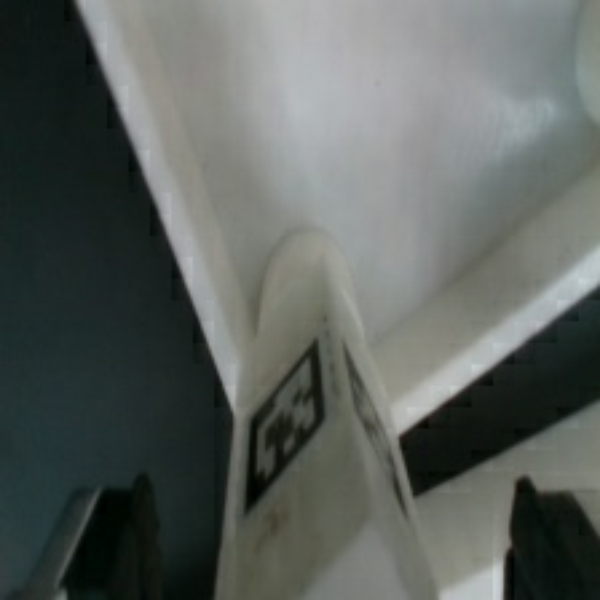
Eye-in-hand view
Estimate the real-world distance between pixel [207, 170] and pixel [448, 46]. Round it.
8 cm

How far is pixel [207, 170] from me, looking through this camera? Round it.
14 cm

Say whether pixel [81, 30] is located less than 7 cm from the camera that shot this.
No

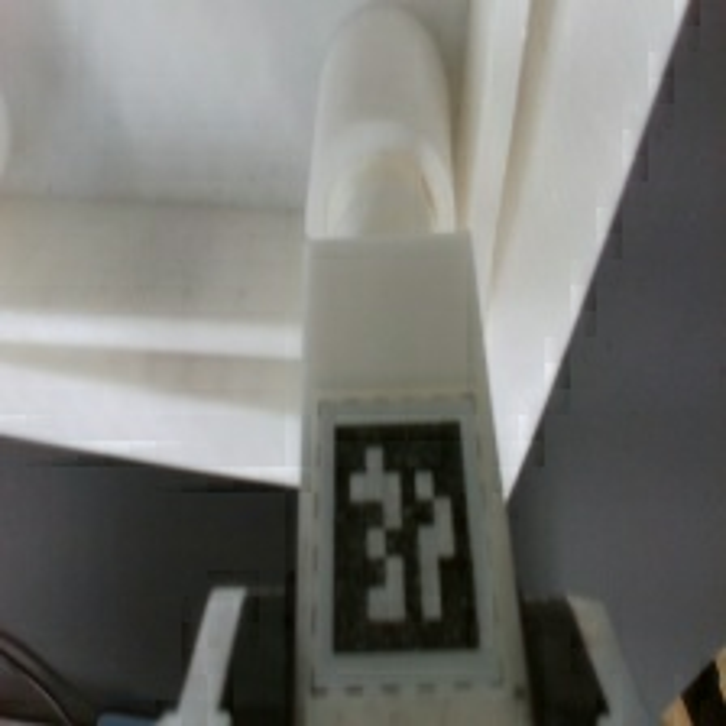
Estimate the real-world distance between pixel [121, 578] and pixel [627, 351]. Round it.
23 cm

How far is pixel [659, 179] from me, looking through this camera? Round it.
14 cm

Say whether pixel [578, 257] is located less than 20 cm from the camera that shot this.
Yes

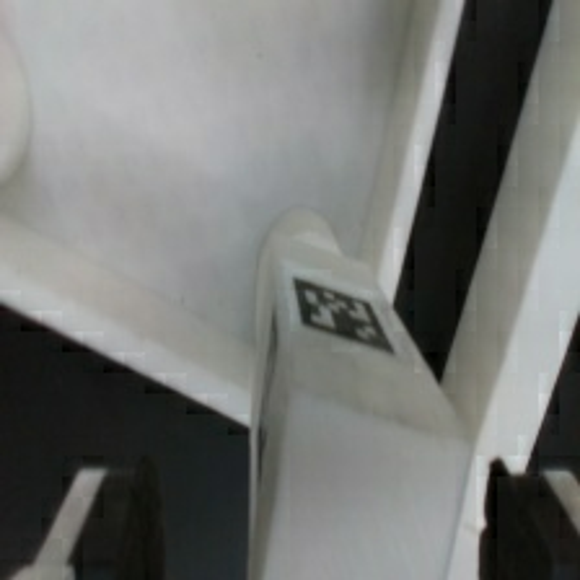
Estimate the real-world distance between pixel [86, 275] and pixel [482, 273]. Round it.
14 cm

How far is pixel [164, 32] from me, looking through this camera? Round it.
14 cm

Say whether pixel [14, 179] is located less than 8 cm from the camera that shot this.
No

